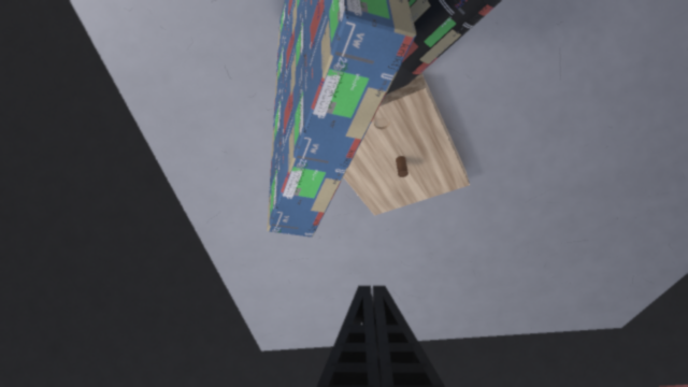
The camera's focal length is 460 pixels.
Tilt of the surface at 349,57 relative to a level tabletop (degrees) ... 0
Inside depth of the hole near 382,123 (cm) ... 0.3
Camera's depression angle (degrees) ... 37
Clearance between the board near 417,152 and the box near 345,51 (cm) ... 8.0
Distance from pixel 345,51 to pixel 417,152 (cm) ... 29.4
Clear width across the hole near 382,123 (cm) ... 1.4
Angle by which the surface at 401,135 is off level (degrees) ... 0
